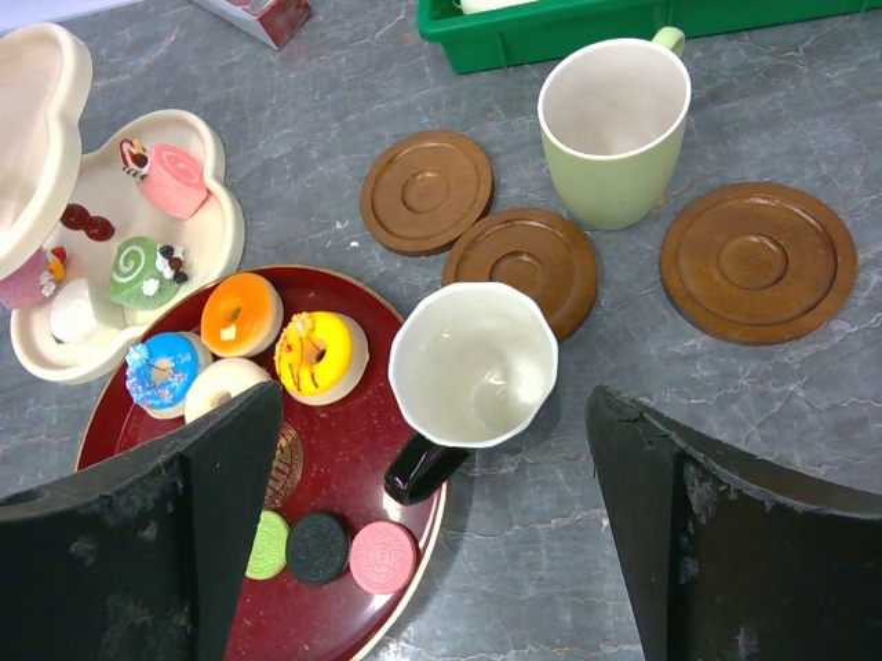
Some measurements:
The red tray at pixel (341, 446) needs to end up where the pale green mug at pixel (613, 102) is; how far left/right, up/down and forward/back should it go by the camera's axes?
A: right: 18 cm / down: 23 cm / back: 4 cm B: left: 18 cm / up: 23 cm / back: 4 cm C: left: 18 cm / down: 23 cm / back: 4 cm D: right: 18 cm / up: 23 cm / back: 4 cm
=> D
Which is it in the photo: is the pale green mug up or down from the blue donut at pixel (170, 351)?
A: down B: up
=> B
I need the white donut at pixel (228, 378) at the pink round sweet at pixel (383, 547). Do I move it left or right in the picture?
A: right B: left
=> A
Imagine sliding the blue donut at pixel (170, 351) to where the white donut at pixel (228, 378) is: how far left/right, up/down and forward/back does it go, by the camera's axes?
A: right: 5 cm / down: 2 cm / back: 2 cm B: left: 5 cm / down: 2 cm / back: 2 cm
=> A
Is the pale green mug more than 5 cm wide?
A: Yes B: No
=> A
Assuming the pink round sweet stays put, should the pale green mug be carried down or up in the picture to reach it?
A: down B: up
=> A
